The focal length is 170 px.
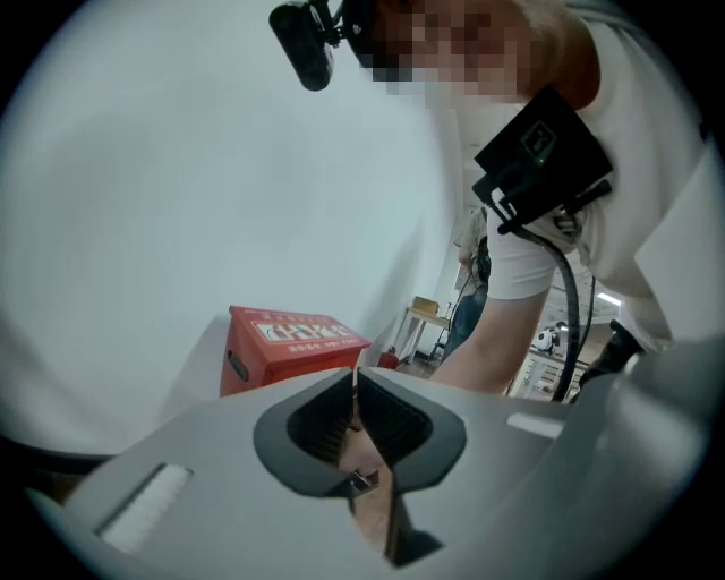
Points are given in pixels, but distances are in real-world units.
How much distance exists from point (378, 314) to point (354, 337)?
0.507 metres

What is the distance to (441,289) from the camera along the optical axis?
96.44 inches

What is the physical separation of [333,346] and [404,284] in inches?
37.40

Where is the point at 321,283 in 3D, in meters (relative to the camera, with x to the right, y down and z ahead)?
(-0.132, -0.014, 0.528)

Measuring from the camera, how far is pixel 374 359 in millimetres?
1101

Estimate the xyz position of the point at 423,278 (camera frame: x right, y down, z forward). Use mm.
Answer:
(584, -99, 1612)

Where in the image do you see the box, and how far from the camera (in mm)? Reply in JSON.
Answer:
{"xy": [288, 347], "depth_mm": 253}

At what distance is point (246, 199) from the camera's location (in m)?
0.293

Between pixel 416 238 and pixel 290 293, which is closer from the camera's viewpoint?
pixel 290 293

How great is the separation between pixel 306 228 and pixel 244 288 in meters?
0.220

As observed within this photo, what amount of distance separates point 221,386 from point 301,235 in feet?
1.395

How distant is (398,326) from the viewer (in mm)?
1342

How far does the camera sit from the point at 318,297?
21.09 inches

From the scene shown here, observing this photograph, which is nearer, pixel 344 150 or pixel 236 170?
pixel 236 170

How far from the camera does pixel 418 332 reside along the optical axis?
1.859 m

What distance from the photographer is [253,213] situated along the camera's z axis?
313 millimetres

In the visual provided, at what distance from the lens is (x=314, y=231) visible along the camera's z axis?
0.456 meters

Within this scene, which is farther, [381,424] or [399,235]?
[399,235]
